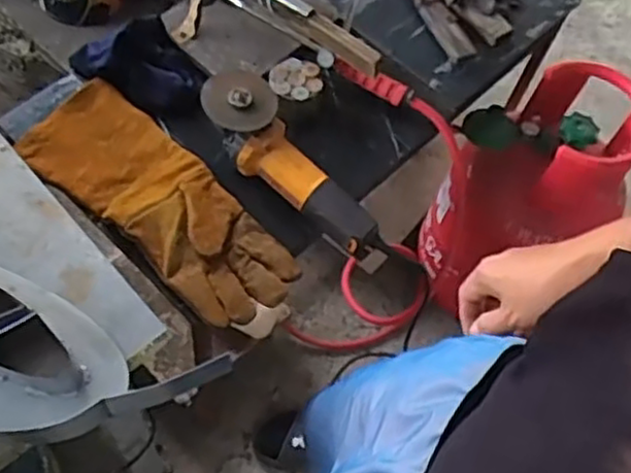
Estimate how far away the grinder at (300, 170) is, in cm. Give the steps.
Endpoints: (215, 75), (362, 262)
Physical size ≈ 30.5 cm
Size in the image = √((362 - 215)² + (262 - 75)²) = 238 px
Focal length ≈ 730 px
Depth = focal length × physical size / size in the image = 730 × 30.5 / 238 = 93.6 cm
